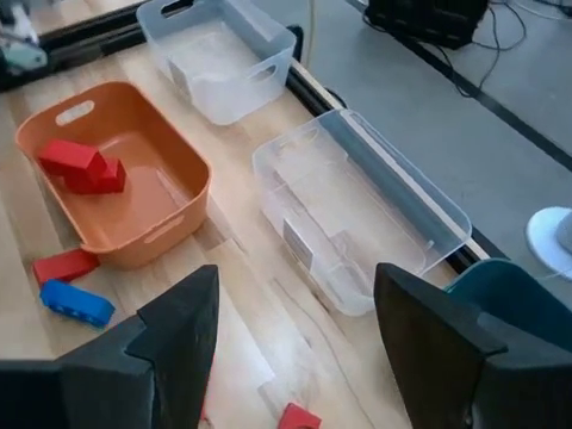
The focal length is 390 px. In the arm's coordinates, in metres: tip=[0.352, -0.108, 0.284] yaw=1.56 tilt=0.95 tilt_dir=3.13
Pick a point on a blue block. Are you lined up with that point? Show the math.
Blue block: at (75, 303)
Where the gripper would land, going straight down: (268, 412)
Offset right in the image ≈ -0.183 m
Offset up in the image ≈ 0.088 m
Image right, in the arm's axes = (cos(yaw), sin(yaw)) = (cos(1.56), sin(1.56)) = (0.011, 1.000)
Image up, in the arm's axes = (-sin(yaw), cos(yaw)) = (-1.000, 0.011)
Move = offset right · image right + offset up · image up = -0.183 · (0.011, 1.000) + 0.088 · (-1.000, 0.011) = (-0.090, -0.182) m
Goal = tip + move = (0.352, -0.108) + (-0.090, -0.182) = (0.262, -0.290) m
Length of the move = √((-0.090)² + (-0.182)²) = 0.203 m
Lined up (within 0.02 m)? 0.203 ≥ 0.02, so no
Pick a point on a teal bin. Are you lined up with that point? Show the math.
Teal bin: at (515, 311)
Where the gripper would land, going straight down: (268, 412)
Offset right in the image ≈ 0.233 m
Offset up in the image ≈ 0.081 m
Image right, in the arm's axes = (cos(yaw), sin(yaw)) = (cos(1.56), sin(1.56)) = (0.011, 1.000)
Image up, in the arm's axes = (-sin(yaw), cos(yaw)) = (-1.000, 0.011)
Move = offset right · image right + offset up · image up = 0.233 · (0.011, 1.000) + 0.081 · (-1.000, 0.011) = (-0.078, 0.234) m
Goal = tip + move = (0.352, -0.108) + (-0.078, 0.234) = (0.274, 0.126) m
Length of the move = √((-0.078)² + 0.234²) = 0.247 m
Lined up (within 0.02 m)? 0.247 ≥ 0.02, so no
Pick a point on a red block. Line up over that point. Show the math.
Red block: at (64, 265)
Where the gripper would land, going straight down: (268, 412)
Offset right in the image ≈ -0.212 m
Offset up in the image ≈ 0.136 m
Image right, in the arm's axes = (cos(yaw), sin(yaw)) = (cos(1.56), sin(1.56)) = (0.011, 1.000)
Image up, in the arm's axes = (-sin(yaw), cos(yaw)) = (-1.000, 0.011)
Move = offset right · image right + offset up · image up = -0.212 · (0.011, 1.000) + 0.136 · (-1.000, 0.011) = (-0.138, -0.211) m
Goal = tip + move = (0.352, -0.108) + (-0.138, -0.211) = (0.214, -0.319) m
Length of the move = √((-0.138)² + (-0.211)²) = 0.252 m
Already lined up (within 0.02 m)? 0.252 ≥ 0.02, so no
